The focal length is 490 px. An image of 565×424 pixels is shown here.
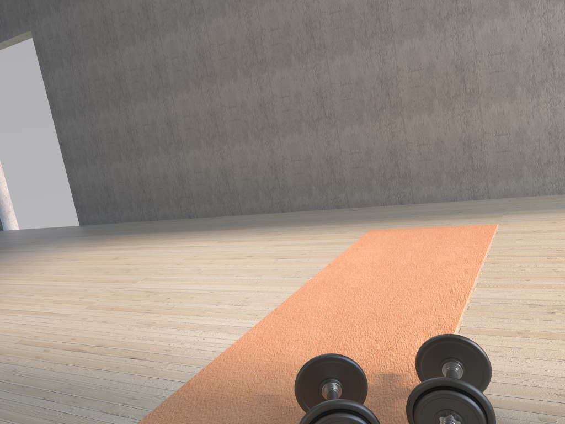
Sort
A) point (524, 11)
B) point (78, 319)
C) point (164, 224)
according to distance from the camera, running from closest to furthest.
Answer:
point (78, 319) → point (524, 11) → point (164, 224)

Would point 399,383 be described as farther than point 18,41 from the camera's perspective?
No

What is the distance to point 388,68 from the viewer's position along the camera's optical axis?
132 inches

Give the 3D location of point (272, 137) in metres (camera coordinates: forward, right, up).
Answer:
(3.93, -0.08, 0.60)

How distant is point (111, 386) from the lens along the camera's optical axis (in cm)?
157

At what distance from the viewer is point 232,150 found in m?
4.14

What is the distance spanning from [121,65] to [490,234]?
3.57m

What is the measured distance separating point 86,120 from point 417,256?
3834mm

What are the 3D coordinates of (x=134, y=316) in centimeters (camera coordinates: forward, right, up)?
(218, -66, -47)

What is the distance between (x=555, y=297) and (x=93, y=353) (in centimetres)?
167

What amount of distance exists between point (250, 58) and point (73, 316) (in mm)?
2404

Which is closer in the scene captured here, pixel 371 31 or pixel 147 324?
pixel 147 324

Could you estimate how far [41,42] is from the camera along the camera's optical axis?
4.94 m

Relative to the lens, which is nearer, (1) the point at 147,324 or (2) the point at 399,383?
(2) the point at 399,383

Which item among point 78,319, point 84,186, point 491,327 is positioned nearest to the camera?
point 491,327

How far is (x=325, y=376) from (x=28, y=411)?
0.97 m

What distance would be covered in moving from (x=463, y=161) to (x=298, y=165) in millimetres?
1240

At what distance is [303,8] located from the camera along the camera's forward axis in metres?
3.55

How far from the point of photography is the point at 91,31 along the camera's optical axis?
4.58 m

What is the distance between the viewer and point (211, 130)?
419cm

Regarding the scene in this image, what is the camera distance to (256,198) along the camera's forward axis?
13.6ft

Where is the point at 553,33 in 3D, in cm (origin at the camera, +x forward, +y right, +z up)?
(286, 159, 104)

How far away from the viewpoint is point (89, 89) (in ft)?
15.7
